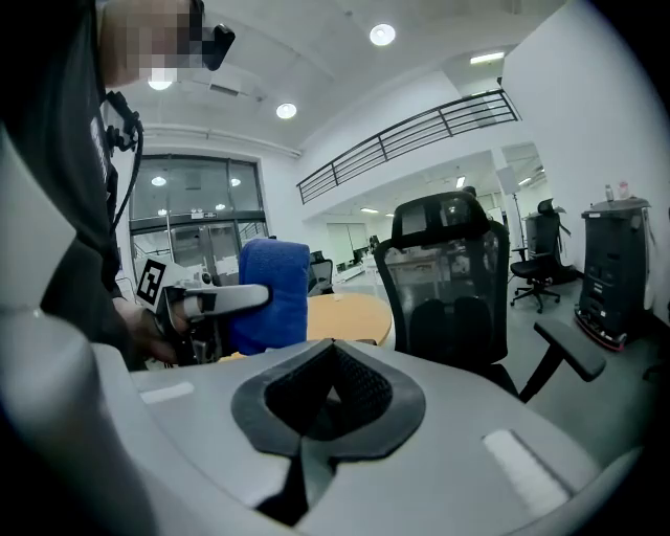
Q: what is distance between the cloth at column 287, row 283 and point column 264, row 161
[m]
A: About 5.66m
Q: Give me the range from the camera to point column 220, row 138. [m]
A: About 3.05m
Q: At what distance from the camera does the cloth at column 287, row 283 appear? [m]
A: About 0.18m
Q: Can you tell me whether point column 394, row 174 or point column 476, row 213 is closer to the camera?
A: Point column 476, row 213
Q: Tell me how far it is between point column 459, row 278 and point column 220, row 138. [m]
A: About 5.53m
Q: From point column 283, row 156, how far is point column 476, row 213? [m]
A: About 6.12m
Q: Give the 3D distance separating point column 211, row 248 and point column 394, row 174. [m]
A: About 4.71m
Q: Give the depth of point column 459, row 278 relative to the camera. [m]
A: About 0.49m
